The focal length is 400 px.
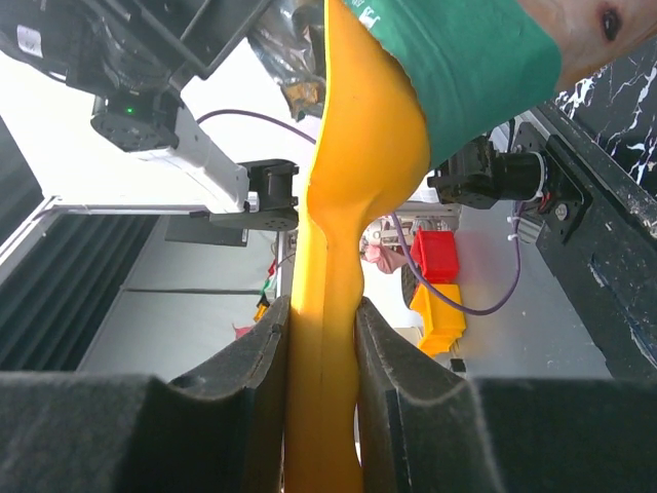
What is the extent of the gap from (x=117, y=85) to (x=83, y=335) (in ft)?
10.970

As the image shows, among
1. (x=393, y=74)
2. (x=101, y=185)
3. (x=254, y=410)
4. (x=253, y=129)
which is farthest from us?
(x=101, y=185)

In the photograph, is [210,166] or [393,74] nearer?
[393,74]

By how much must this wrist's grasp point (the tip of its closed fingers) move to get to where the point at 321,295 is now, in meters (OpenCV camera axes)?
(-0.001, -0.006, -0.023)

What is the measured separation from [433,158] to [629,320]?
1.100 ft

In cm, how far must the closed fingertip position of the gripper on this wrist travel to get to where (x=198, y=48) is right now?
18.3

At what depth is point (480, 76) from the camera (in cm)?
14.5

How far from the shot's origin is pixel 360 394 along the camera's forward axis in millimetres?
109

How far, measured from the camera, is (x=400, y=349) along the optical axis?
0.304ft

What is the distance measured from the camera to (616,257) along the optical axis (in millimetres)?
393

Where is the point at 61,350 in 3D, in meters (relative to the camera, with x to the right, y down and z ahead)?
(-1.933, 0.722, 2.872)

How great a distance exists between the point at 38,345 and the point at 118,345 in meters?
0.541

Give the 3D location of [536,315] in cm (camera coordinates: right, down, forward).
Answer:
(28.1, 8.8, 54.2)

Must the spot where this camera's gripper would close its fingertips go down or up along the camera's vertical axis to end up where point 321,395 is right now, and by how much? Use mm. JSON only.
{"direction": "down", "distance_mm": 21}

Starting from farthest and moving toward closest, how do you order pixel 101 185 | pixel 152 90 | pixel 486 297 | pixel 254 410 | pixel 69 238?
pixel 69 238 > pixel 101 185 > pixel 486 297 > pixel 152 90 > pixel 254 410

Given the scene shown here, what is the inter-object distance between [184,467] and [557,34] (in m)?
0.180

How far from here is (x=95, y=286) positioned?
3243 millimetres

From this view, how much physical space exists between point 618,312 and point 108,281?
3.653 meters

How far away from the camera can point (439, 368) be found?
0.081 metres

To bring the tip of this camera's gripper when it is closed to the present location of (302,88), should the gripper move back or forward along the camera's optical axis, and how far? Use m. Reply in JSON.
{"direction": "forward", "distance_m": 0.063}

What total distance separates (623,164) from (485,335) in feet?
1.371

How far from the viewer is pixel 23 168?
2690mm

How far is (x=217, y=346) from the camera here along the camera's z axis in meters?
3.113

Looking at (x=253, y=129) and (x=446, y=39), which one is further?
(x=253, y=129)

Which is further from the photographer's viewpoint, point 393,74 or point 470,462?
point 393,74

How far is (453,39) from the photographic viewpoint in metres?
0.140

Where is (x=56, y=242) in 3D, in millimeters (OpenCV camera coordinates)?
(-1959, -55, 2869)
